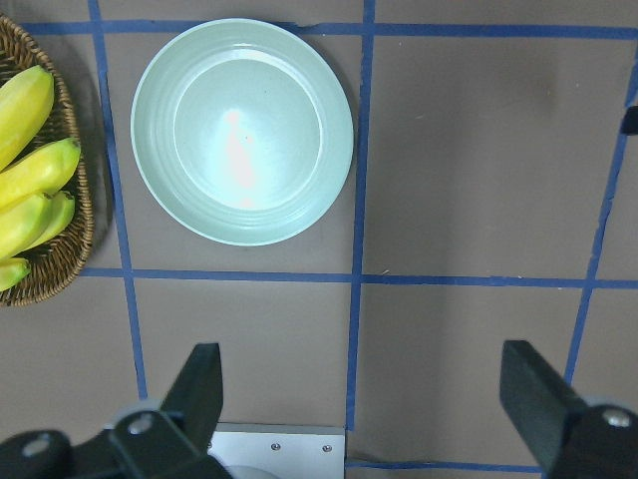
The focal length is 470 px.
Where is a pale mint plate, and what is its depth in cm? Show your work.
Pixel: (242, 119)
Opposite edges: (241, 19), (241, 244)
Size in the image = 244 − 19 = 225 px
True size ≈ 19.7 cm
Depth = focal length × true size ÷ size in the image = 470 × 19.7 ÷ 225 = 41.2 cm
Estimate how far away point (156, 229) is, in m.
0.471
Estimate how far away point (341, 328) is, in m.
0.505
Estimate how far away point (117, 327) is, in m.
0.511
